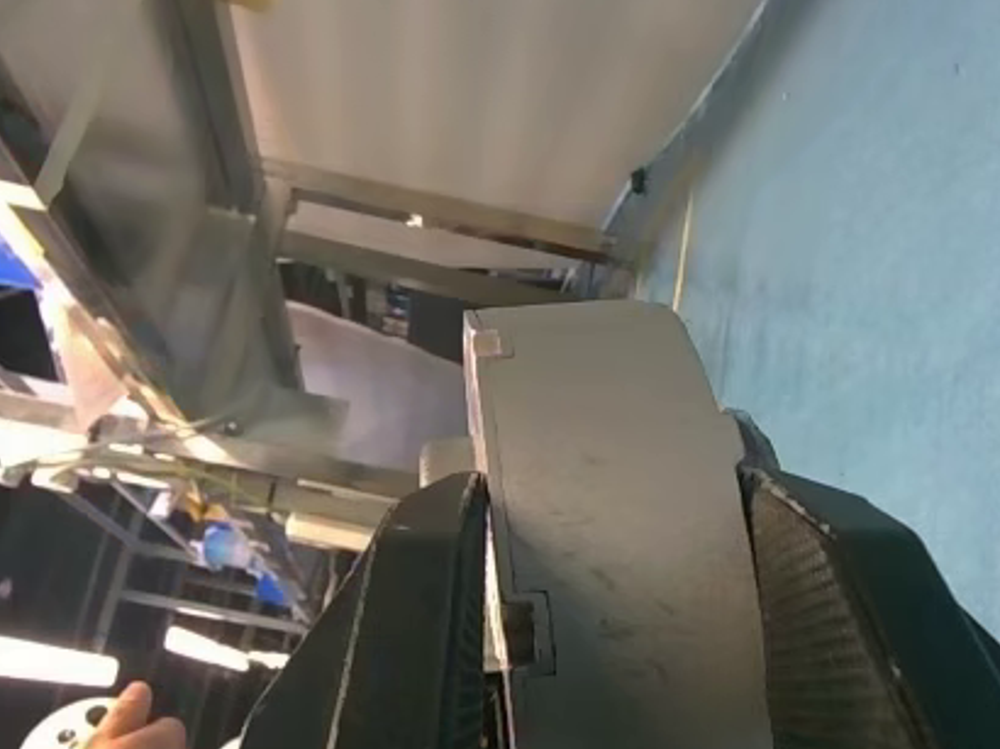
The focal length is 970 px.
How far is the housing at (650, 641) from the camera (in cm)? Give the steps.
Actual size ≈ 2.4 cm
Edges: (499, 658), (761, 629)
Size in the image = sqrt((761 - 499)^2 + (658 - 629)^2) = 264 px
Distance from the camera = focal length * actual size / size in the image = 970 * 2.4 / 264 = 8.8 cm
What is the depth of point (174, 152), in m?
0.797
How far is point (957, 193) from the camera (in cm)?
42.1
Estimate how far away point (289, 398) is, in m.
1.065
